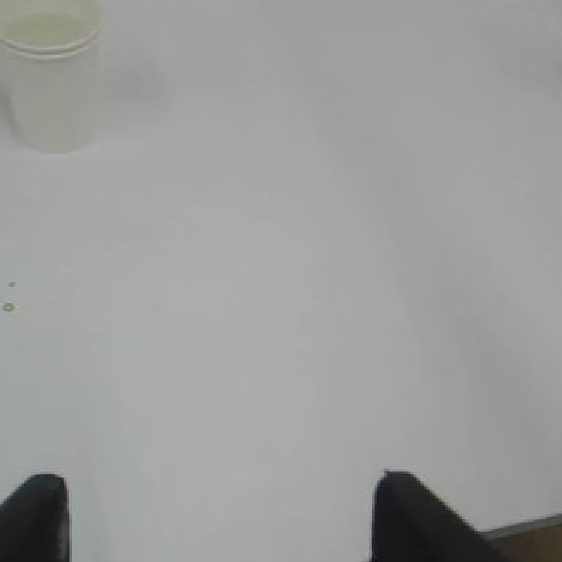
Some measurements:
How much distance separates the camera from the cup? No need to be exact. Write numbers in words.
four hundred ninety-one millimetres
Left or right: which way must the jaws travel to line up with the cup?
left
